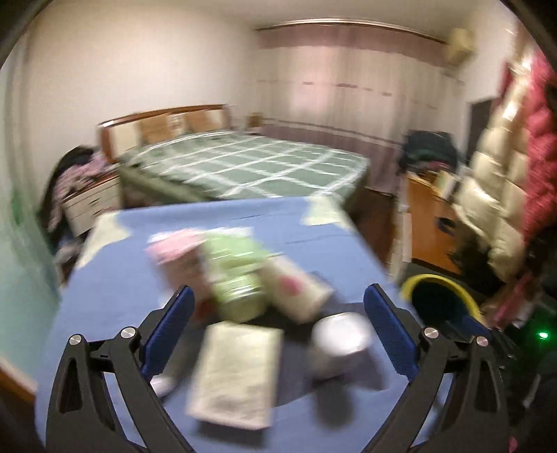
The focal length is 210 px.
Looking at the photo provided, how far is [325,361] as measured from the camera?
17.9 centimetres

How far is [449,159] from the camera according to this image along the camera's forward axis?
1644mm

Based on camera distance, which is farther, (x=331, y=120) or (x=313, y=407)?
(x=331, y=120)

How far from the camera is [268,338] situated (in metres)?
0.226

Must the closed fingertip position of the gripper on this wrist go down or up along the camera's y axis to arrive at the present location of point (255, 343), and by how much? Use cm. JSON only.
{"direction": "down", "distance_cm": 9.4}

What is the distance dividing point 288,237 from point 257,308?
205mm

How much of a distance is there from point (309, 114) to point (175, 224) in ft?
10.347

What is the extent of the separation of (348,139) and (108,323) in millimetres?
3241

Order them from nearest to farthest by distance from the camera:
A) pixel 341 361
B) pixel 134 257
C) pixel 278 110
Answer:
pixel 341 361 < pixel 134 257 < pixel 278 110

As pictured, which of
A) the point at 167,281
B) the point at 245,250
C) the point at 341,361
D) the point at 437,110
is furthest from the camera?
the point at 437,110

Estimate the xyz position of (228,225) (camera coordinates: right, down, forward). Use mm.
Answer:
(-106, -10, 472)

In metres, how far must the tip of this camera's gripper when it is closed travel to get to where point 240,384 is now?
0.135

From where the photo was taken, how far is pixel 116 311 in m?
0.252

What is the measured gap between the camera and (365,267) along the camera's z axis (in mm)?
386

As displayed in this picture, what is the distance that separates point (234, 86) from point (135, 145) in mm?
1912

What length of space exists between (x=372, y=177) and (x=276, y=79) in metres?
2.214

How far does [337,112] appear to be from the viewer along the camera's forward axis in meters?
2.733

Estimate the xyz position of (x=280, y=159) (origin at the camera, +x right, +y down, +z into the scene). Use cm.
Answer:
(3.1, -59.7, 174.2)

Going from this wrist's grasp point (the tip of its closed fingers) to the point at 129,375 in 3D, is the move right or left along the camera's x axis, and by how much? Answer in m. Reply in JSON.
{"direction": "left", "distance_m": 0.046}

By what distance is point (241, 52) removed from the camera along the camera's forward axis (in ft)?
8.614

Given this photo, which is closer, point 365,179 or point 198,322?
point 198,322

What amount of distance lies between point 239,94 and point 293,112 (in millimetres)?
966

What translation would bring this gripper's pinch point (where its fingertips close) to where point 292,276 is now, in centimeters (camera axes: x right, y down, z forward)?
(2.1, 2.4, 13.4)

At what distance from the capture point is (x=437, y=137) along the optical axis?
1.964m

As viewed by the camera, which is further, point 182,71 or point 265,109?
point 265,109

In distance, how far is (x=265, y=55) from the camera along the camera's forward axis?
2771 mm

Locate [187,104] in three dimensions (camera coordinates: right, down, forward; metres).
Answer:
(-1.195, -1.690, 2.340)
